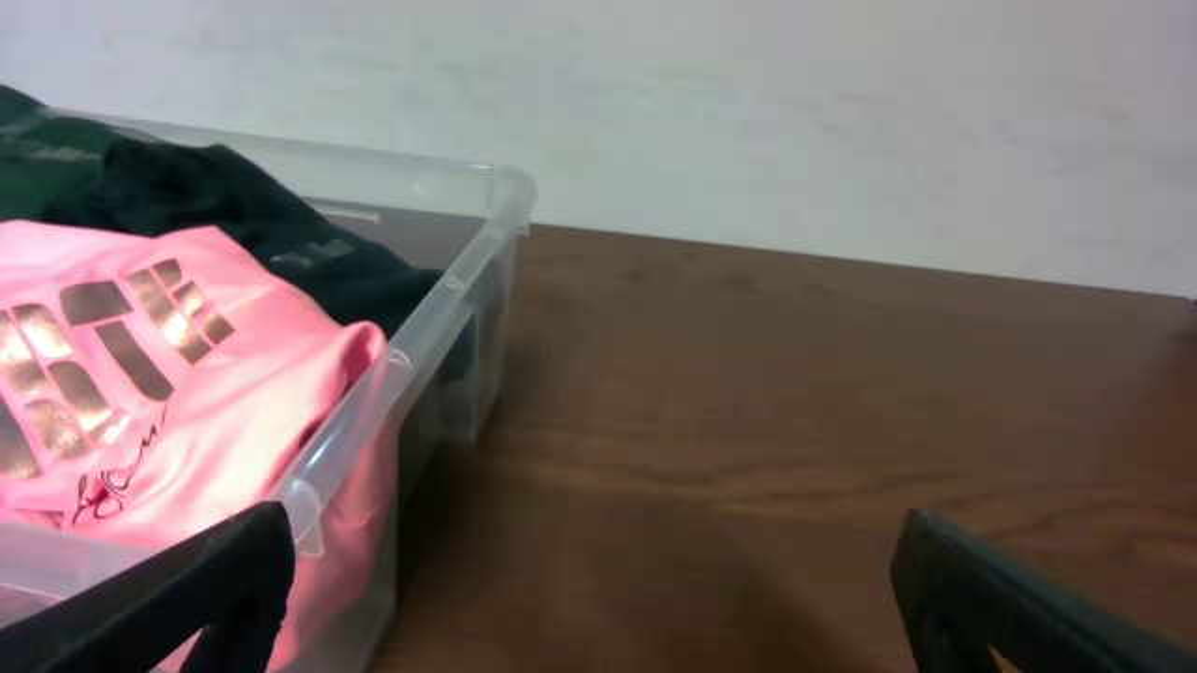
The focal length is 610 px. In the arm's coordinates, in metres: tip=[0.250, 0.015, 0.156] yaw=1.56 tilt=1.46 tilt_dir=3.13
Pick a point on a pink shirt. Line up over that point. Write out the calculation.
Pink shirt: at (152, 356)
Spot straight below the gripper: below the picture
Error right in the picture ≈ -0.153 m
Error up in the picture ≈ 0.111 m
Picture right, in the arm's axes = (cos(yaw), sin(yaw)) = (cos(1.56), sin(1.56)) = (0.011, 1.000)
Picture up, in the arm's axes = (-sin(yaw), cos(yaw)) = (-1.000, 0.011)
Move = error right × picture right + error up × picture up = -0.153 × (0.011, 1.000) + 0.111 × (-1.000, 0.011) = (-0.113, -0.152) m
Goal = tip + move = (0.250, 0.015) + (-0.113, -0.152) = (0.137, -0.137) m
Distance to move = √((-0.113)² + (-0.152)²) = 0.189 m
Lined up to begin with (within 0.02 m)? 0.189 ≥ 0.02, so no
